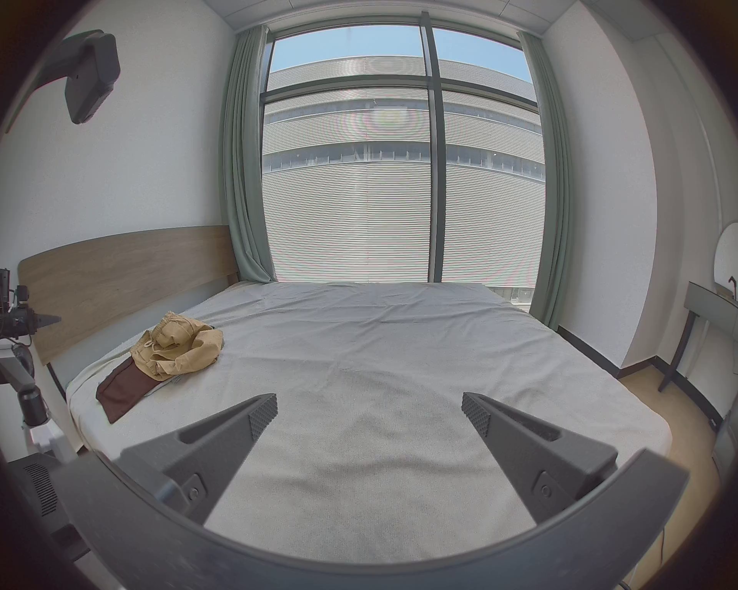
Q1. What's the distance from my viewpoint to the spot at pixel (422, 169)? Say it as you would aloud.
A1. One hundred thirty-five centimetres

Q2. What's the distance from my viewpoint to the spot at pixel (451, 386)? Say it as you would aloud.
A2. Forty-five centimetres

Q3. What's the distance from my viewpoint to the spot at pixel (196, 352)? Say it as you would aloud.
A3. Forty-six centimetres

Q4. What's the distance from my viewpoint to the spot at pixel (238, 189)? Say it as you would aloud.
A4. One hundred twenty-two centimetres

Q5. What's the distance from my viewpoint to the spot at pixel (303, 139)? Say it as you would aloud.
A5. One hundred twenty-seven centimetres

Q6. What's the distance from my viewpoint to the spot at pixel (453, 281)? Say it as you would aloud.
A6. One hundred forty-seven centimetres

Q7. How far from the camera would you say the spot at pixel (267, 372) is? Say it as you would aloud.
A7. Fifty-one centimetres

Q8. Quick check: how far is the spot at pixel (267, 372) from the spot at pixel (451, 386)? Say it as you would aloud.
A8. Fifty centimetres

